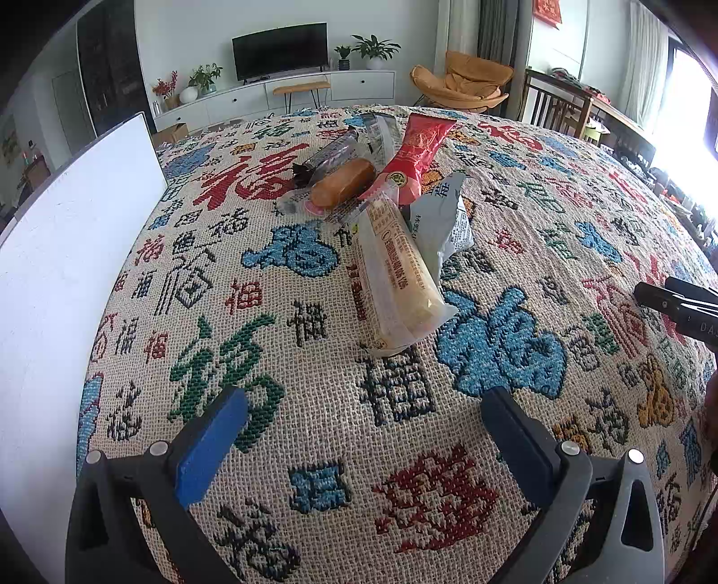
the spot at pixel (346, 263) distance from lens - 15.6 centimetres
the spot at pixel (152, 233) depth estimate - 18.2 centimetres
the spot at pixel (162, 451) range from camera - 5.8 centimetres
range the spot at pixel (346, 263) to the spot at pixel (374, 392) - 7.7 centimetres
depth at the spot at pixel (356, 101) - 198.1 centimetres
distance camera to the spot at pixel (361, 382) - 11.4 centimetres
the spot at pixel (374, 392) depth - 11.1 centimetres
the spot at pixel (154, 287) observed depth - 14.7 centimetres
